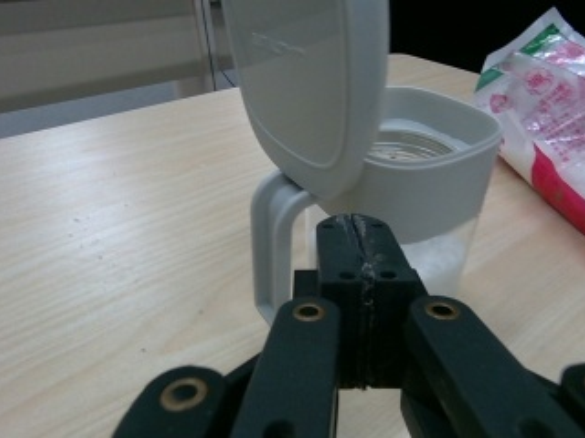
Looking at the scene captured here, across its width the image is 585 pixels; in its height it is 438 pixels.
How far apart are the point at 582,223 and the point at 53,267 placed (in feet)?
1.124

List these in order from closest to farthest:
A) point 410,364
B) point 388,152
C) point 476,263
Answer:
point 410,364 → point 388,152 → point 476,263

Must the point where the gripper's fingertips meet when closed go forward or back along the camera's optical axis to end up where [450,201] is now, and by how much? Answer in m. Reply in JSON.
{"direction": "forward", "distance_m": 0.036}

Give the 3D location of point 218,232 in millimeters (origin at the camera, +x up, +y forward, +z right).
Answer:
(-9, 279, -51)

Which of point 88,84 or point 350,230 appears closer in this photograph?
point 350,230

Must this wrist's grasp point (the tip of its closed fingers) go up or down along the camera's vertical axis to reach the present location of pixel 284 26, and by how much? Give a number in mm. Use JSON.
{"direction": "up", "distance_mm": 64}

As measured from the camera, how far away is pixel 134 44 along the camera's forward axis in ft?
4.840

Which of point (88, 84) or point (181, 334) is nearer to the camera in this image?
point (181, 334)

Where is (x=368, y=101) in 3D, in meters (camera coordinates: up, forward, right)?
(0.031, 0.103, 0.020)

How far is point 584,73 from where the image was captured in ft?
1.008

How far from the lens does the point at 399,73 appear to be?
0.565 meters

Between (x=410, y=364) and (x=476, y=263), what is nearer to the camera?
(x=410, y=364)

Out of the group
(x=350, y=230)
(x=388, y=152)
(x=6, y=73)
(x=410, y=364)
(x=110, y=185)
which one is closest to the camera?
(x=410, y=364)

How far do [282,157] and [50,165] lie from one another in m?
0.304

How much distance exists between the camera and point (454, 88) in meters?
0.507

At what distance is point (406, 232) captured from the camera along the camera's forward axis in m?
0.154

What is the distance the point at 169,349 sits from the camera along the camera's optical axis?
0.204m

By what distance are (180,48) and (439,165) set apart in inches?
64.34

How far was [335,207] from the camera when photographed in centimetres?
16.6

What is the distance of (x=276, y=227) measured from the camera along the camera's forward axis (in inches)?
5.95

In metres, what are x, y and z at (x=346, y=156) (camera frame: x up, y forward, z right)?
(0.019, 0.116, 0.016)

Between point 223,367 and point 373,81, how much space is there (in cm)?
15.2

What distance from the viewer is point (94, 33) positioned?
4.575ft

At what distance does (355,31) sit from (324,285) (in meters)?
0.059

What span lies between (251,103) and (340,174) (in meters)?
0.057

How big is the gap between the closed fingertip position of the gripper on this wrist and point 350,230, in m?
0.006

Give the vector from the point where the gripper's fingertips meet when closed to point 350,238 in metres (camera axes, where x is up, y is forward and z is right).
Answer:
(0.002, -0.004, -0.001)
